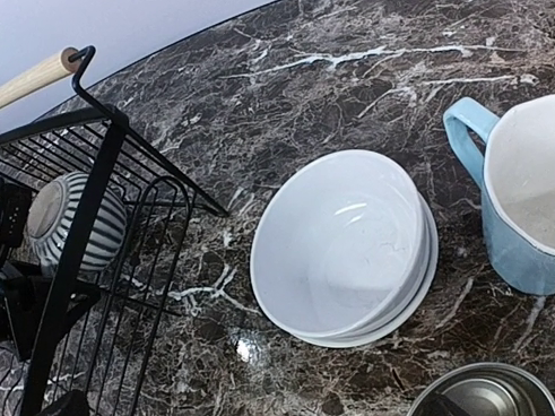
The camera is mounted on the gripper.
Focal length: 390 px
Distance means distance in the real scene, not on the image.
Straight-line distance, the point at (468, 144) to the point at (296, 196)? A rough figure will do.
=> 11 centimeters
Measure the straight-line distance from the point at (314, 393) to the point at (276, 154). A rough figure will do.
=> 21 centimeters
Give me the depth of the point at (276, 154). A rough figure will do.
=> 36 centimeters
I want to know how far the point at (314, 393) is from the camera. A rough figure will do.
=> 25 centimeters
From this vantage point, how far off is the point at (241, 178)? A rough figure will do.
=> 36 centimeters
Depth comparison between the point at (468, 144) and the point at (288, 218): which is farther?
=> the point at (288, 218)
